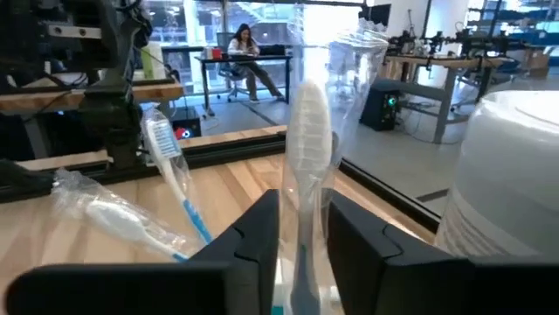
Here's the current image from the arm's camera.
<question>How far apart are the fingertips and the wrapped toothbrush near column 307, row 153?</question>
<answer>0.9 in</answer>
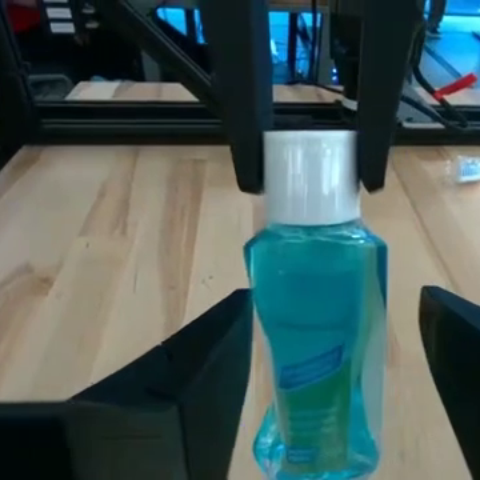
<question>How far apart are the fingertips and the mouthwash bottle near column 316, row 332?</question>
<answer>0.4 in</answer>
